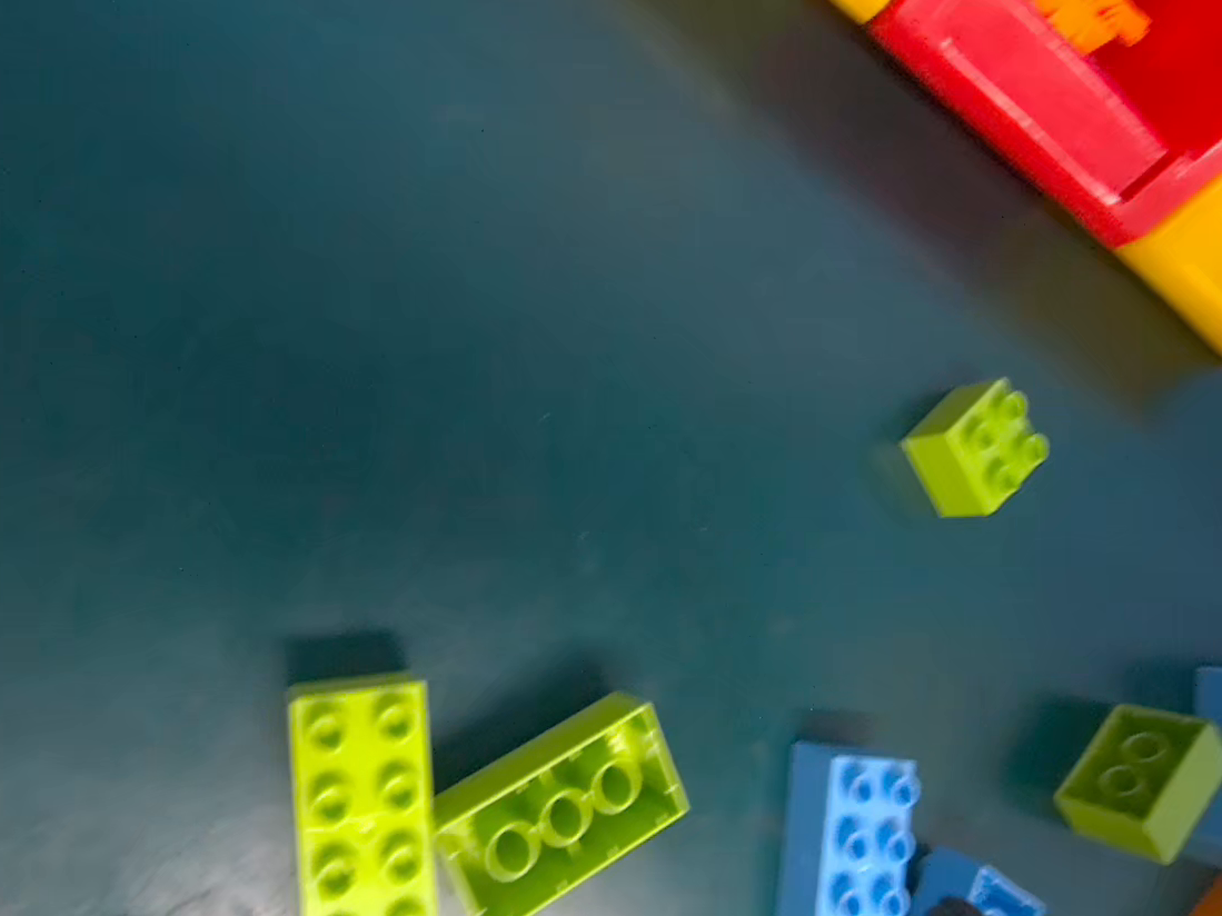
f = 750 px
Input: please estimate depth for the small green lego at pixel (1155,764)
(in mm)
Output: 270
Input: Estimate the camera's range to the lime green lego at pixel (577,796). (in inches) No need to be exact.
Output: 8
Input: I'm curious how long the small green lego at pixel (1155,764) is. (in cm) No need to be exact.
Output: 5
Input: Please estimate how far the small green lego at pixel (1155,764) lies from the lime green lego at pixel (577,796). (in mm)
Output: 227
